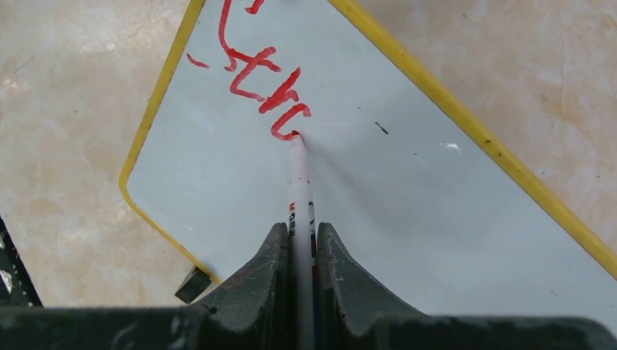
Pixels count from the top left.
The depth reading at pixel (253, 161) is 21.0 cm.
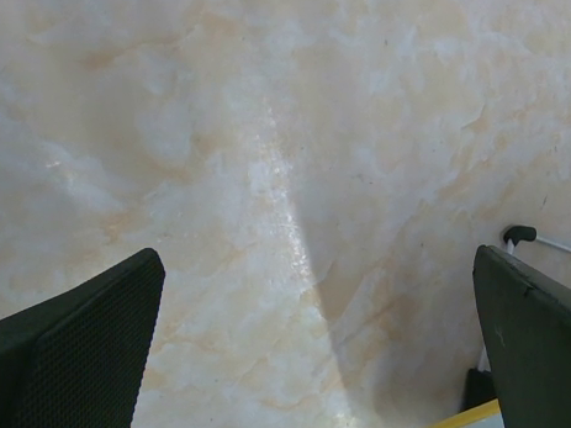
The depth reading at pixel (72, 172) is 23.0 cm.
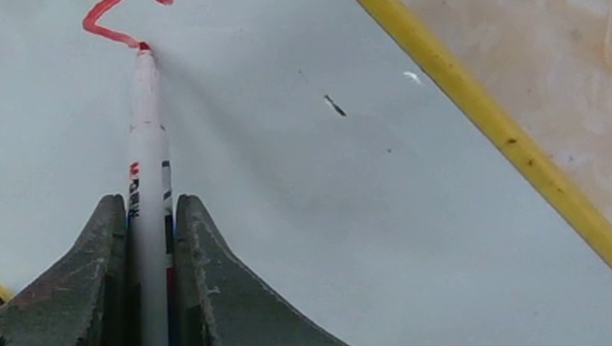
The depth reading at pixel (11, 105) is 20.6 cm.
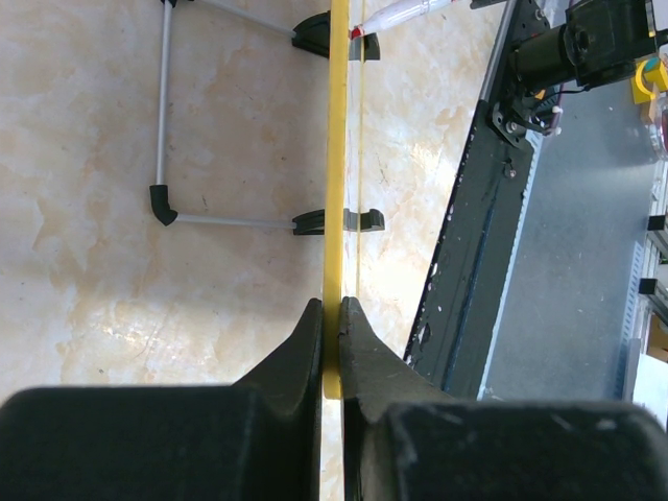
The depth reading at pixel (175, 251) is 29.1 cm.
